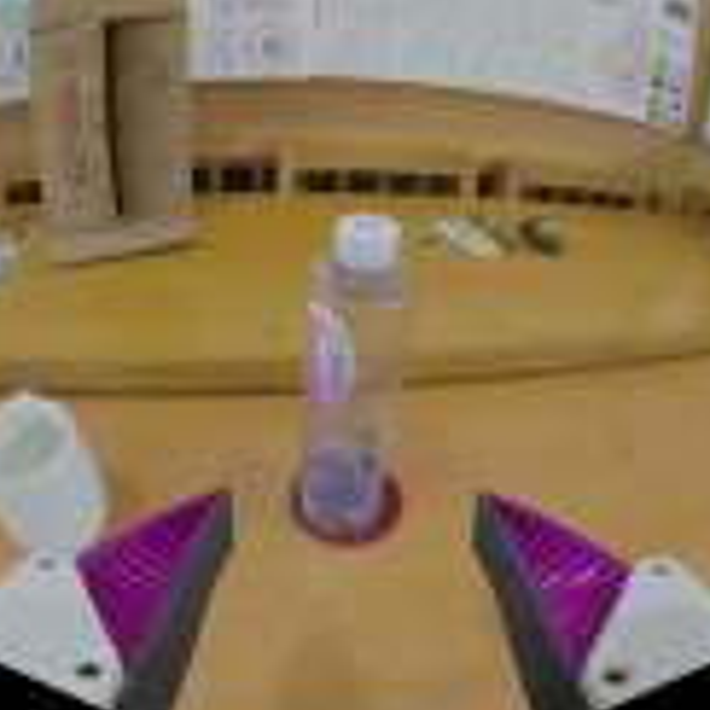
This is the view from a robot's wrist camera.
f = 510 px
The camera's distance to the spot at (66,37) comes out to 0.462 m.
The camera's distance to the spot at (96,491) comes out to 0.319 m.
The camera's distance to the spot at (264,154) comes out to 0.818 m.
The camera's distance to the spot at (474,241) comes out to 0.702 m.
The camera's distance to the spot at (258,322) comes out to 0.503 m.
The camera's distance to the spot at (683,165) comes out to 0.946 m.
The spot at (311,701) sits 0.262 m from the camera.
